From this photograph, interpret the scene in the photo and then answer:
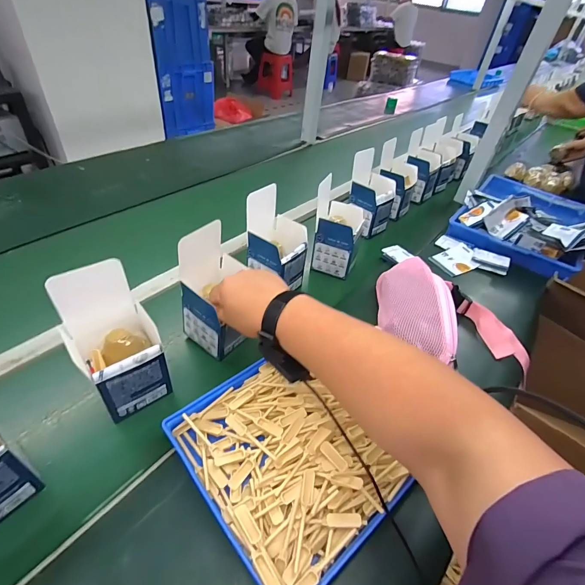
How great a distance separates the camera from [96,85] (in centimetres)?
190.2

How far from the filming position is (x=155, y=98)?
2.15 meters

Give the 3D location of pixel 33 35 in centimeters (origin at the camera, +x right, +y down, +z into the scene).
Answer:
(-120.6, -119.4, 160.0)

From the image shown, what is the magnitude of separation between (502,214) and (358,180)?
339 mm

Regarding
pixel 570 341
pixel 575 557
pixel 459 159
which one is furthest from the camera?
pixel 459 159

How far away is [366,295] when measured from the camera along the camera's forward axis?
0.68 m

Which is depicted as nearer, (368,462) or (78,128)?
(368,462)

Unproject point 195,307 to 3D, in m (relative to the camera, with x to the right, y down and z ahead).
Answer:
(-0.137, 0.022, 0.482)

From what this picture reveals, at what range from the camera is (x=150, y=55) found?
201.2 cm

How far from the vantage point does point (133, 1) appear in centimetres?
183.1

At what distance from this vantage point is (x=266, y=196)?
0.59m

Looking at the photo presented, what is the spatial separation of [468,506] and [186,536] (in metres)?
0.29

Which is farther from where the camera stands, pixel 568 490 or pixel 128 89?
pixel 128 89

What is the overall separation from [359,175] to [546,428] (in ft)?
2.26

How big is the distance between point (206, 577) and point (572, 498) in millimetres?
327

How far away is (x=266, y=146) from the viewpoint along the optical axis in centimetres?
122.6

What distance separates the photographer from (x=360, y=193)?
0.81 m

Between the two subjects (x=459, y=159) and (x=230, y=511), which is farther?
(x=459, y=159)

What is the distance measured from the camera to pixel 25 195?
79.9 centimetres

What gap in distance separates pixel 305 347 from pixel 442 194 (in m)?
0.91

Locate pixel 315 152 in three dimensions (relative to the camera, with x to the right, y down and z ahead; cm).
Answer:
(8.8, -52.5, 127.8)

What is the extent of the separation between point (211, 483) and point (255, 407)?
9.9 cm

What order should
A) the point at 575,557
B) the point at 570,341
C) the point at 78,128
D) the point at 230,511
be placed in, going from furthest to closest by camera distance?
the point at 78,128, the point at 570,341, the point at 230,511, the point at 575,557
